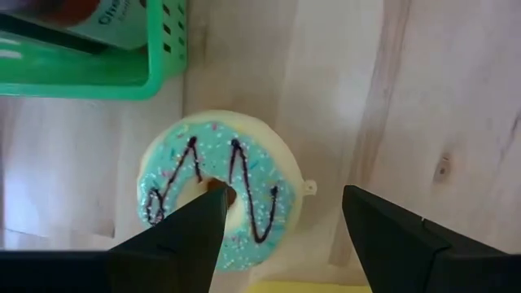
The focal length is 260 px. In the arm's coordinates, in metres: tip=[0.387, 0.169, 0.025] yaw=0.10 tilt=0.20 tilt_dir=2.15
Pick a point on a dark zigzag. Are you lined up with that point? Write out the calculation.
Dark zigzag: pixel (249, 196)
Going straight down, the gripper lands at: (287, 188)
Offset right in the image ≈ -0.018 m
Offset up in the image ≈ -0.004 m
Image right, in the arm's axes = (cos(yaw), sin(yaw)) = (cos(0.10), sin(0.10)) = (0.995, 0.100)
Image up, in the arm's axes = (-sin(yaw), cos(yaw)) = (-0.100, 0.995)
Move = offset right × image right + offset up × image up = -0.018 × (0.995, 0.100) + (-0.004) × (-0.100, 0.995) = (-0.018, -0.006) m
New position = tip + move = (0.387, 0.169) + (-0.018, -0.006) = (0.369, 0.163) m
Length of the move = √((-0.018)² + (-0.006)²) = 0.019 m
Lined up (within 0.02 m)? 0.019 < 0.02, so yes
